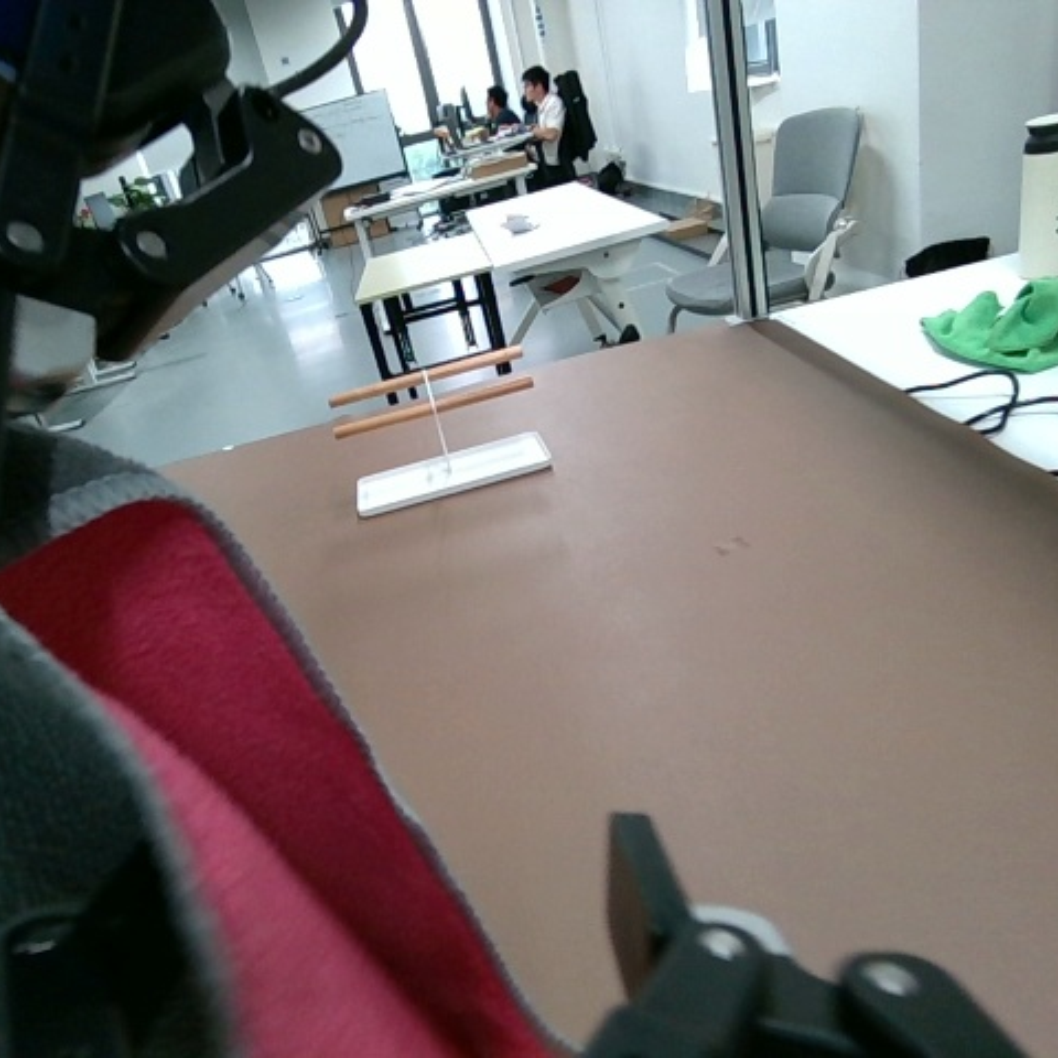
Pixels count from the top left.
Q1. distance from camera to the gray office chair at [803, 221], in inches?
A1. Estimated at 109.0 inches.

